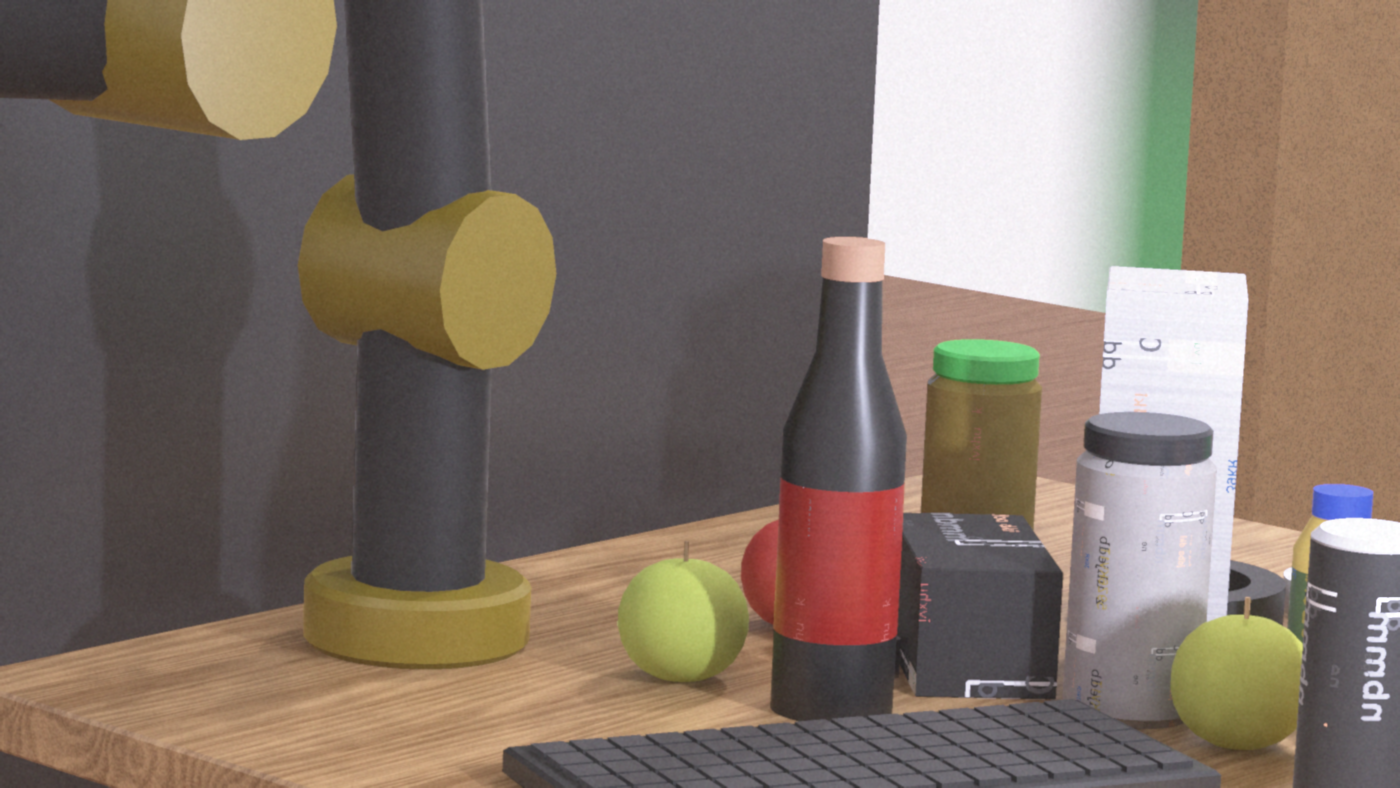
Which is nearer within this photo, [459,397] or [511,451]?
[459,397]

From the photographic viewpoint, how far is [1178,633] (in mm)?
1957

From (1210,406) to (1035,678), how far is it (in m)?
0.163

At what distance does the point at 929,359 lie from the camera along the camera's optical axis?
275.81 inches

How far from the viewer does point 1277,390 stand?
516.5 cm

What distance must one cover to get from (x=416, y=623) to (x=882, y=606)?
0.780 feet

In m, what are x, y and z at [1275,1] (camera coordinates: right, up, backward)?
(0.718, 0.490, -5.058)

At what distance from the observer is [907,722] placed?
6.225 feet

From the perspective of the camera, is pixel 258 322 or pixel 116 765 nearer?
pixel 116 765

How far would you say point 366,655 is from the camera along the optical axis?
202.0 centimetres

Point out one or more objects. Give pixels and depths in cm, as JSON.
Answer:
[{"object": "keyboard", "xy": [876, 754], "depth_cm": 184.1}, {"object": "jar", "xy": [1137, 561], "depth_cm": 194.6}]

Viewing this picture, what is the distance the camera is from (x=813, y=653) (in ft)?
6.385

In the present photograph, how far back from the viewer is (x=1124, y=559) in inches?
76.68

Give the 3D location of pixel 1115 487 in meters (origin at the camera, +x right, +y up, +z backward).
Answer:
(0.199, -0.045, -1.944)

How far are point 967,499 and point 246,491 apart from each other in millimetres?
401

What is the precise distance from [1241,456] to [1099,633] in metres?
3.247

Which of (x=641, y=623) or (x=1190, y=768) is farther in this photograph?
(x=641, y=623)

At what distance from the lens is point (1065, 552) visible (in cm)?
234.1
